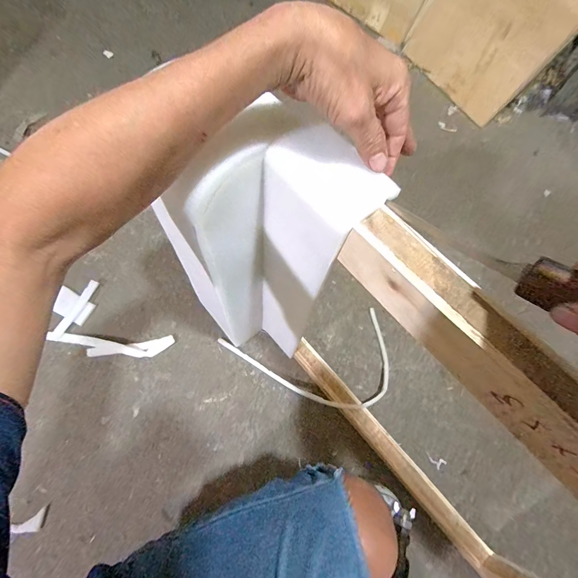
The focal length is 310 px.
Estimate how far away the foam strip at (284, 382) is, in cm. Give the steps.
Edges: (217, 341), (374, 310)
Actual span ~ 37.6 cm
Span in pixels = sqrt((374 - 217)**2 + (341 - 310)**2) = 160 px
Depth = focal length * actual span / span in pixels = 310 * 37.6 / 160 = 72.8 cm
